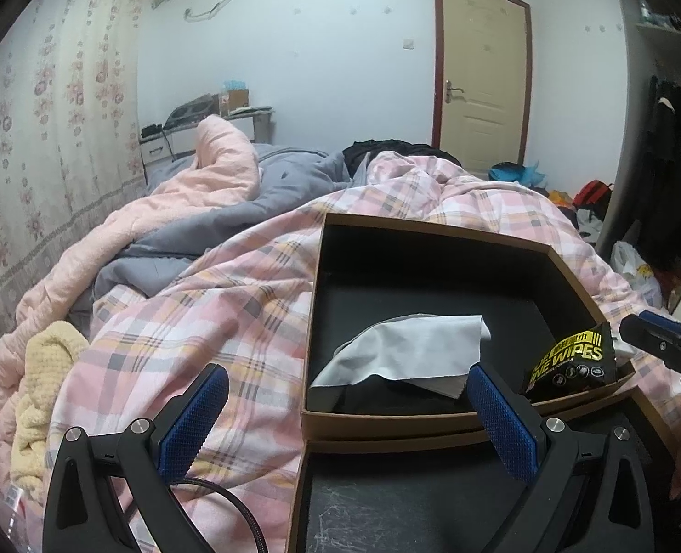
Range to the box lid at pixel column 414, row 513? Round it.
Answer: about 0.12 m
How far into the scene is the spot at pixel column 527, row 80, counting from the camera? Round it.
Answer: about 1.53 m
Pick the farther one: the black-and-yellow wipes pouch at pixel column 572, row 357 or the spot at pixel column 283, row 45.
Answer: the spot at pixel column 283, row 45
